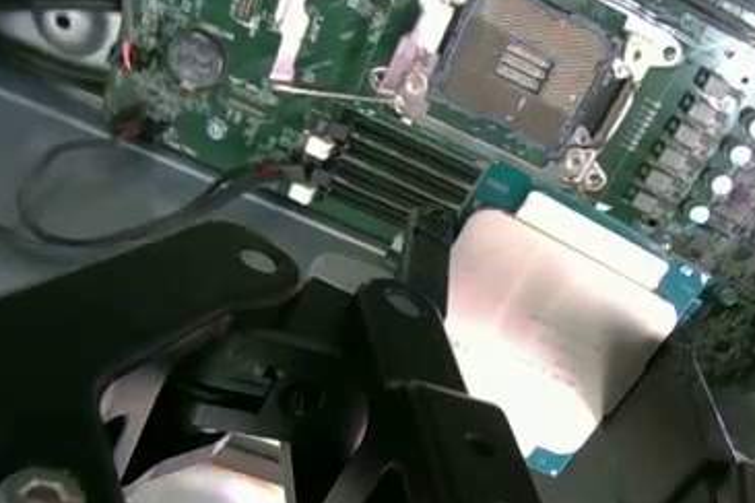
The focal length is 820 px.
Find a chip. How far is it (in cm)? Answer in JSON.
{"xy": [524, 64], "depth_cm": 30.6}
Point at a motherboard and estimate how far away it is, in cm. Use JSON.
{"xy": [694, 56], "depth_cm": 30.7}
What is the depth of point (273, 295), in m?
0.11
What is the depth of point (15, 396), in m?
0.07
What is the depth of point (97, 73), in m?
0.32
